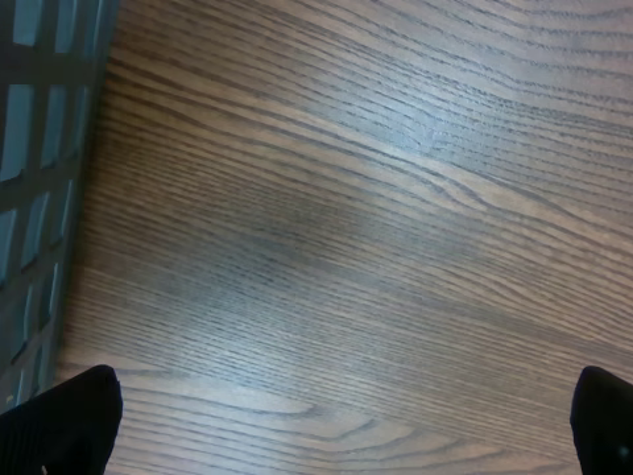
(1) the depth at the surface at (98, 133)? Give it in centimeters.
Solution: Its depth is about 22 cm.
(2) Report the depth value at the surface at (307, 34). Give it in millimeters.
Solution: Somewhere near 207 mm.
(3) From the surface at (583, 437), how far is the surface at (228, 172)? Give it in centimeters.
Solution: About 19 cm.
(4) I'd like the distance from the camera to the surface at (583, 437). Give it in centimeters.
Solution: Approximately 8 cm.
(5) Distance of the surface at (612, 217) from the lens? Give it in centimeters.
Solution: Depth: 24 cm.
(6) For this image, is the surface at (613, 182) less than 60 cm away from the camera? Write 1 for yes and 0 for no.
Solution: 1
